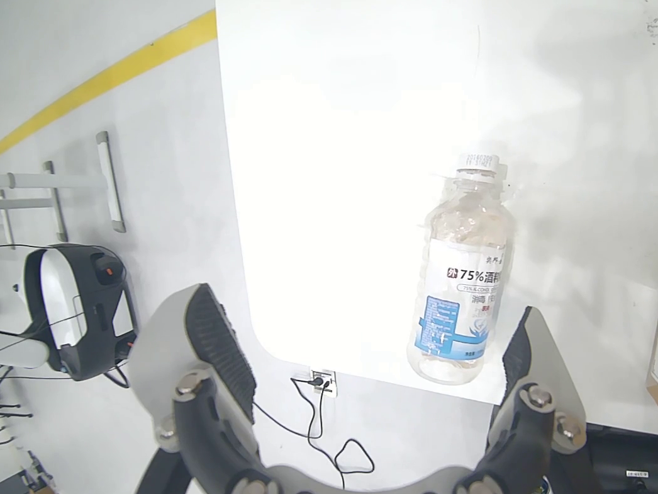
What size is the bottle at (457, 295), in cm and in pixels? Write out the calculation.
Real size ≈ 17.7 cm
Edges: (443, 383), (481, 153)
Apparent size = √((481 − 443)² + (383 − 153)²) = 233 px
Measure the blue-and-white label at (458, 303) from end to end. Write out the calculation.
Real size ≈ 8.7 cm
Edges: (450, 358), (467, 245)
Apparent size = √((467 − 450)² + (358 − 245)²) = 114 px
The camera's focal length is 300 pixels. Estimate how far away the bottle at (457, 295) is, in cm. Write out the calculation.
Depth = focal length × real size ÷ apparent size = 300 × 17.7 ÷ 233 = 22.8 cm
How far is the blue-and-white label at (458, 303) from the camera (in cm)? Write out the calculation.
Depth = focal length × real size ÷ apparent size = 300 × 8.7 ÷ 114 = 22.9 cm
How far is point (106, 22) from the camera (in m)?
1.207
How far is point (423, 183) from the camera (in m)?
0.270
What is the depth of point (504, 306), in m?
0.270
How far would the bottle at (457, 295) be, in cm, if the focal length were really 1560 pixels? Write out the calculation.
Depth = focal length × real size ÷ apparent size = 1560 × 17.7 ÷ 233 = 118.5 cm
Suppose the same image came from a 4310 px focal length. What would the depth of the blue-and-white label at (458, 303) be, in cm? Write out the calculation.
Depth = focal length × real size ÷ apparent size = 4310 × 8.7 ÷ 114 = 328.9 cm
